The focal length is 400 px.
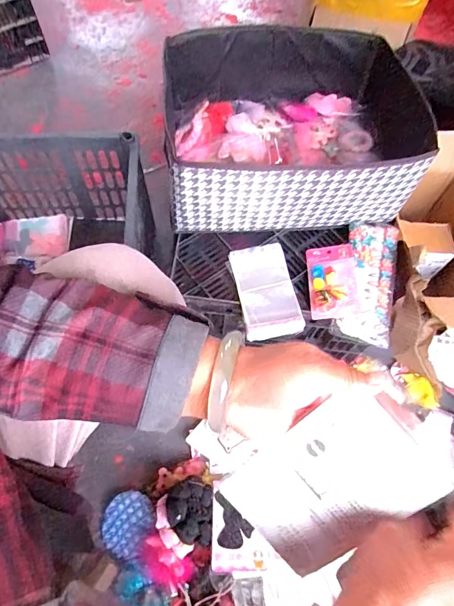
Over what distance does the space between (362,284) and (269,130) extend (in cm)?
33.8

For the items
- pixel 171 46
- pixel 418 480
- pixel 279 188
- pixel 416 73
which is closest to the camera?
pixel 418 480

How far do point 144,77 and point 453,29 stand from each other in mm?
1073

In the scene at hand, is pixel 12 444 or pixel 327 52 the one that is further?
pixel 327 52

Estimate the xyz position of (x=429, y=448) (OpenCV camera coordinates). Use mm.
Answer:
(138, 99, 269)

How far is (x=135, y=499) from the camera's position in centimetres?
68.3

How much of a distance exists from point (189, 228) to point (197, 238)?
1.25 inches

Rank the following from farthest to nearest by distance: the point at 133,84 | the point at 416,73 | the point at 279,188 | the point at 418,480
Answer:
the point at 133,84
the point at 416,73
the point at 279,188
the point at 418,480

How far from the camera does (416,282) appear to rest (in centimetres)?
65.3

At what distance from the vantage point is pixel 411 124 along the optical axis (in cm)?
74.2

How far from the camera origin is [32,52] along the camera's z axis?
122.3 cm

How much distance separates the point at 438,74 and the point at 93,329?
1098 millimetres

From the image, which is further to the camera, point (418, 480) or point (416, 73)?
point (416, 73)

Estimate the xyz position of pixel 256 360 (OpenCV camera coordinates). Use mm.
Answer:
(20, 40, 275)

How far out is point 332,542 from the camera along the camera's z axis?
292 mm

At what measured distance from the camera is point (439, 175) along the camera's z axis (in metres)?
0.81

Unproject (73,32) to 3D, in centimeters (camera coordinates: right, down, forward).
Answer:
(-52.0, -91.6, 133.9)

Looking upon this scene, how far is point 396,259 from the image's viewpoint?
71.0cm

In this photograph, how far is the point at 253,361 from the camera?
27.5 centimetres

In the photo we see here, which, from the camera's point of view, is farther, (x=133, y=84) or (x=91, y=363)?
(x=133, y=84)

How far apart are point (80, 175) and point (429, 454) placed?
0.79 m

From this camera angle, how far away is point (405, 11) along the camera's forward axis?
3.253 ft

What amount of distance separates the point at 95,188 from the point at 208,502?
65.1 cm
